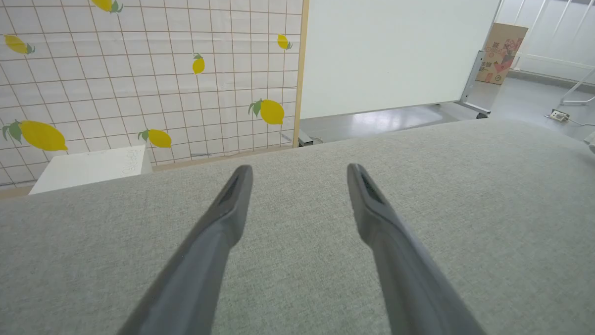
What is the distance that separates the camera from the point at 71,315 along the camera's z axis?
0.390 ft

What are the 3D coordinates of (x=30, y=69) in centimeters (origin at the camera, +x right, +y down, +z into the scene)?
(-57.9, -21.2, 47.0)

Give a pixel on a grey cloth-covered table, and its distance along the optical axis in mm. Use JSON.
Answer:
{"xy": [469, 209], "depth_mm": 209}

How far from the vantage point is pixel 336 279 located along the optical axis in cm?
14.8

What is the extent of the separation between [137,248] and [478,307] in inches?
8.25

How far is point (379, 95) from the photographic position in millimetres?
1173

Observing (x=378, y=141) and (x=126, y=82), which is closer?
(x=378, y=141)

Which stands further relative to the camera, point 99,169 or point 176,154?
point 176,154

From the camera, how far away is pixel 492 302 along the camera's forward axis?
5.55 inches

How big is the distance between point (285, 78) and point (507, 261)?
2.227ft

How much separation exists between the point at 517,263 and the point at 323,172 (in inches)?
6.27

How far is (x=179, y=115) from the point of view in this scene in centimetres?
66.2

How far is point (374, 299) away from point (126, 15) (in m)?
0.685

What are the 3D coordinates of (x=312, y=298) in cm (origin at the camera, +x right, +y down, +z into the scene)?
(0.8, 7.2, 13.7)

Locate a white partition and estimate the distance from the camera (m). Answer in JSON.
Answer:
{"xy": [395, 45], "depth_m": 1.050}

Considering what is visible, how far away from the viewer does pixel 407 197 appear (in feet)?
0.710

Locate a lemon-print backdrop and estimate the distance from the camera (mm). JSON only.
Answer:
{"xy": [123, 60], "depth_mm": 537}

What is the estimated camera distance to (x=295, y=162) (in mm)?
259

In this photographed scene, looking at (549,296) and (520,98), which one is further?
(520,98)

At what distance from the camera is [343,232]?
0.178 m
